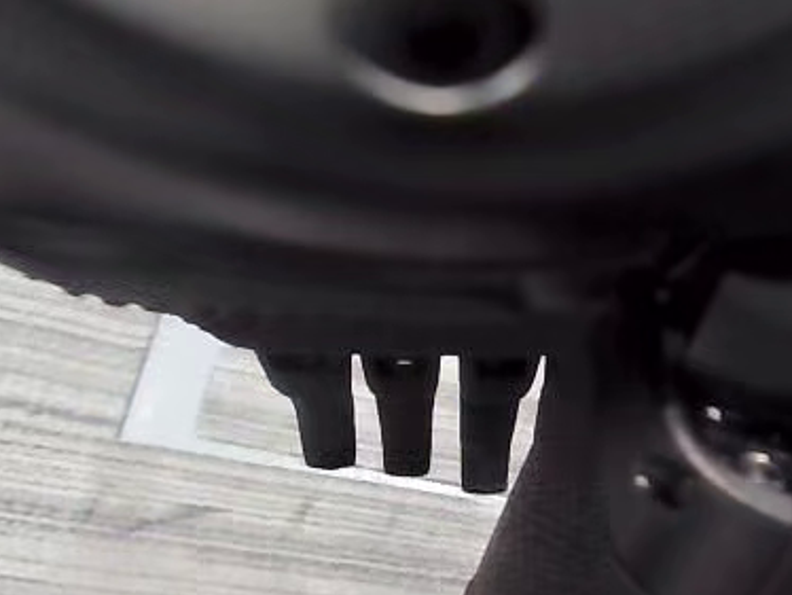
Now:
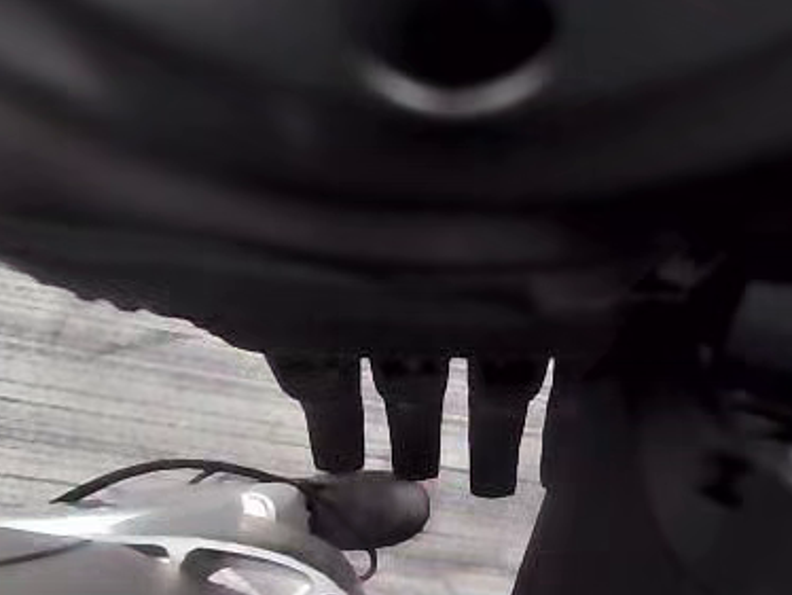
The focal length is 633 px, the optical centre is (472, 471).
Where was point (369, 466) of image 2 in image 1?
on the gripper
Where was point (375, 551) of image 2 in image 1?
on the gripper
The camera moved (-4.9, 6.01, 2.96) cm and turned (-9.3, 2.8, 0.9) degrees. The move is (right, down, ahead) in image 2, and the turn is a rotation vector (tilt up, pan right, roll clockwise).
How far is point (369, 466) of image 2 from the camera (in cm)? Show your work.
Match in image 1: it moves with the camera, so can't triangulate
Depth: about 6.4 cm
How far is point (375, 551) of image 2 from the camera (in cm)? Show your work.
Match in image 1: it moves with the camera, so can't triangulate
Depth: about 6.5 cm
